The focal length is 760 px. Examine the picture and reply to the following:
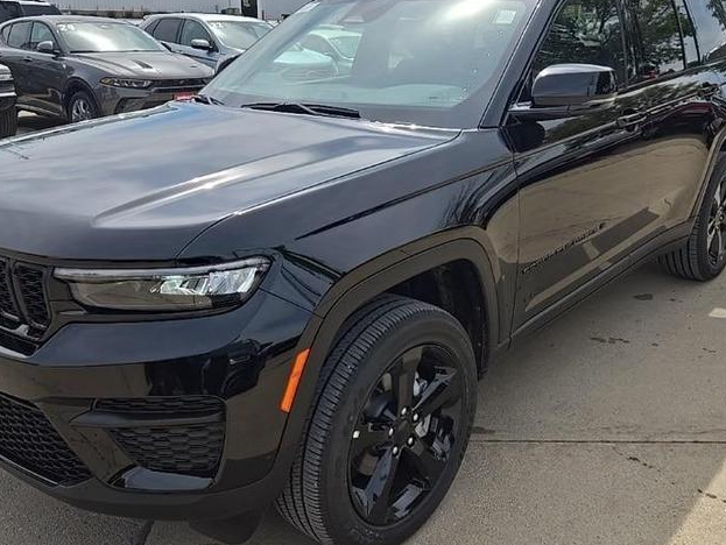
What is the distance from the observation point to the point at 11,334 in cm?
200

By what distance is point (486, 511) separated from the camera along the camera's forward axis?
2619 mm

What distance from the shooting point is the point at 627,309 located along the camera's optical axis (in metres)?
4.30

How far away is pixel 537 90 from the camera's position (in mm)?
2635

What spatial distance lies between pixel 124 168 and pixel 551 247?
161 centimetres

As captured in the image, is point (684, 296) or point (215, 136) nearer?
point (215, 136)

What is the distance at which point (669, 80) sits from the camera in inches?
148

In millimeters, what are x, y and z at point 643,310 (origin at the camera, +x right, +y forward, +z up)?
(1593, 4283, -213)

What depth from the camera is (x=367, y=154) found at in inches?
93.4

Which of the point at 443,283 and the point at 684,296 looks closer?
the point at 443,283

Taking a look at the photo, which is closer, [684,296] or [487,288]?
[487,288]

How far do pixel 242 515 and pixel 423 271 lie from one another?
2.85ft

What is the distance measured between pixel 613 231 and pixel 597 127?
53 cm

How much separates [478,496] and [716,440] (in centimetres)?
106

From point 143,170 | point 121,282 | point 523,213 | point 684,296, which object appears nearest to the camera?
point 121,282

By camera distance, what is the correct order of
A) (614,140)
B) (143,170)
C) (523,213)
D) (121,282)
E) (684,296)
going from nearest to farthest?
(121,282), (143,170), (523,213), (614,140), (684,296)

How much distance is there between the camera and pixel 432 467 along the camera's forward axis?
98.8 inches

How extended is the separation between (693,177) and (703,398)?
1.35 m

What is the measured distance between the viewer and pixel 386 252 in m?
2.14

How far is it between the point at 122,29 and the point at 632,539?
32.5 ft

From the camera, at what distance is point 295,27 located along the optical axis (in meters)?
3.66

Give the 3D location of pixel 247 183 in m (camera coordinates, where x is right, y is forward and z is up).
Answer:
(-0.32, 2.11, 0.25)

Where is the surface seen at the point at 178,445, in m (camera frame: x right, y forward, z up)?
(-0.45, 1.90, -0.43)
